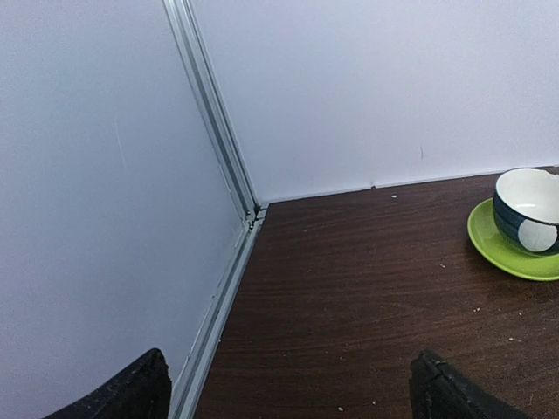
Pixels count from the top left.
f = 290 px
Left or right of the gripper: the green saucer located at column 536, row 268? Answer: right
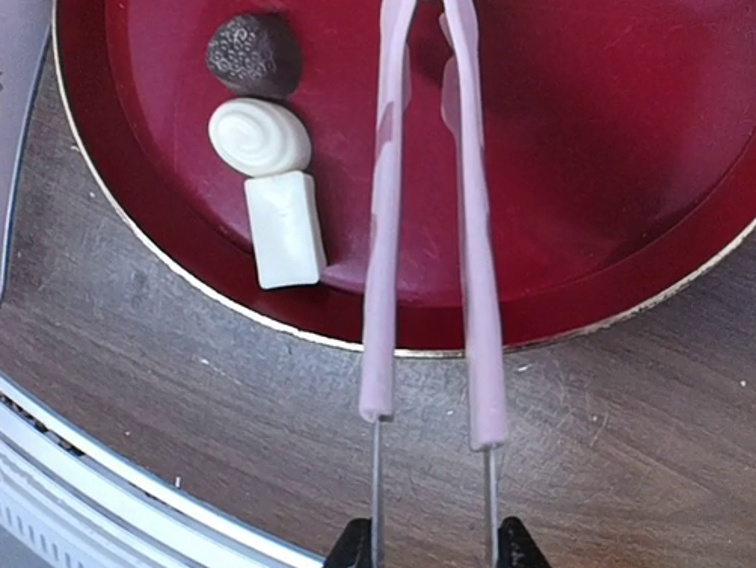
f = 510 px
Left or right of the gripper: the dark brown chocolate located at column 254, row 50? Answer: left
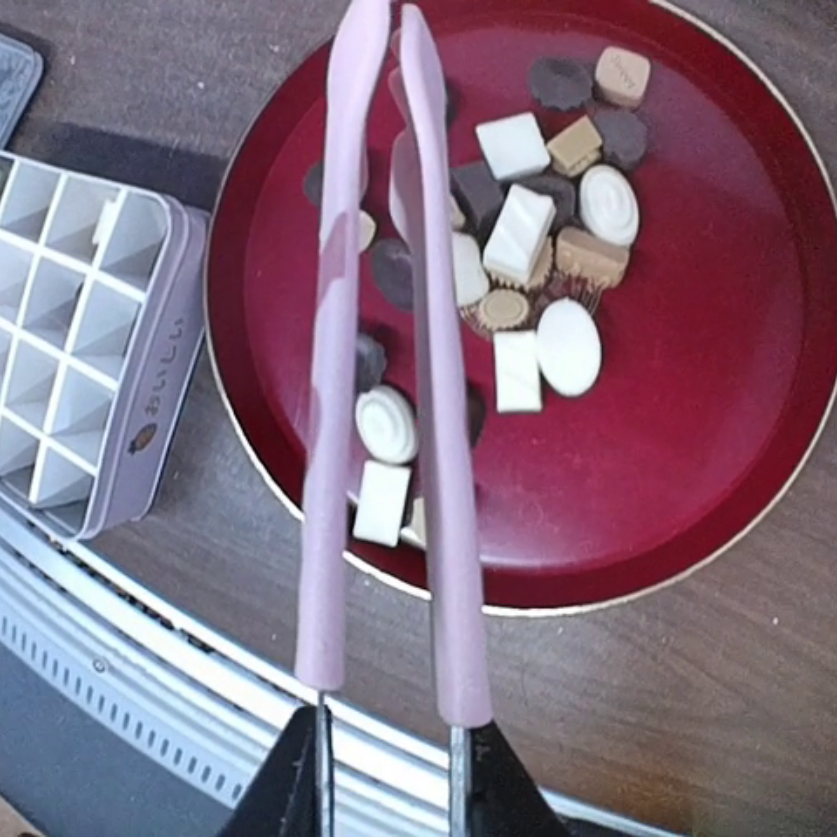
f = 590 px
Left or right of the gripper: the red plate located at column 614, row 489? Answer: right
